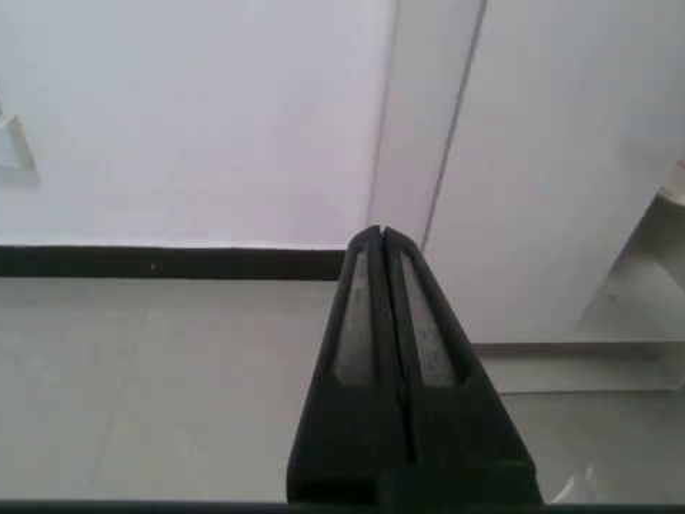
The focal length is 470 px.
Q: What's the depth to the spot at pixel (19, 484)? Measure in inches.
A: 23.7 in
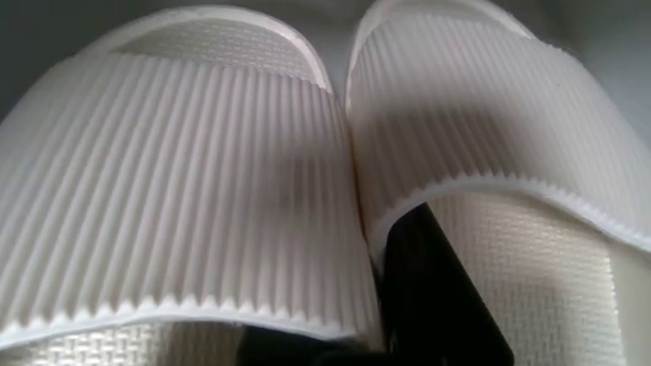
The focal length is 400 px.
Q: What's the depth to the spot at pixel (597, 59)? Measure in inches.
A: 7.0 in
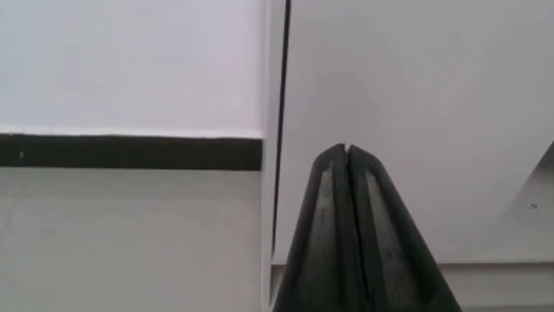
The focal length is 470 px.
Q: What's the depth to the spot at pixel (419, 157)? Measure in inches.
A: 16.7 in
